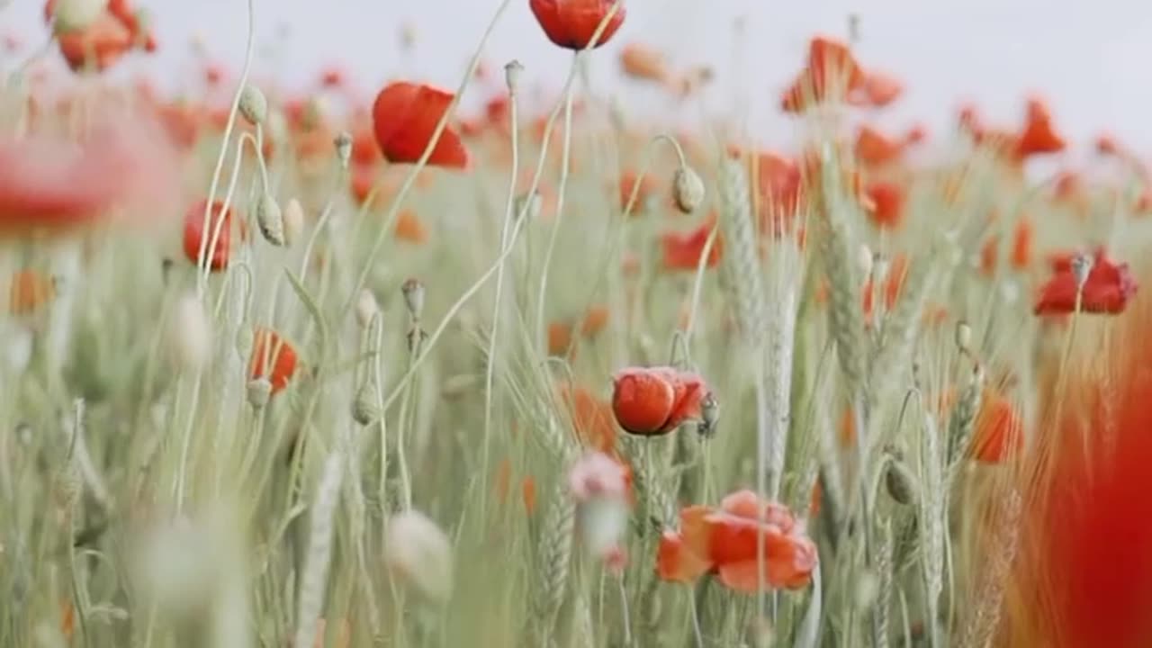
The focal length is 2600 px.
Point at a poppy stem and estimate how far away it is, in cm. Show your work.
Position in the image: (498, 301)
Opposite edges: (481, 516), (511, 86)
Apparent size = √((511 − 481)² + (516 − 86)²) = 431 px
True size ≈ 19.6 cm
Distance from the camera = focal length × true size / apparent size = 2600 × 19.6 / 431 = 118.2 cm
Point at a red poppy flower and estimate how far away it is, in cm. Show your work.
Position in the image: (739, 545)
Opposite edges: (661, 544), (815, 549)
Apparent size = √((815 − 661)² + (549 − 544)²) = 154 px
True size ≈ 6.4 cm
Distance from the camera = focal length × true size / apparent size = 2600 × 6.4 / 154 = 108.1 cm
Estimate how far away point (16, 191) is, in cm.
81.2
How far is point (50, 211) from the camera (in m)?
0.811
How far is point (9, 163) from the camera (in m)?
0.814
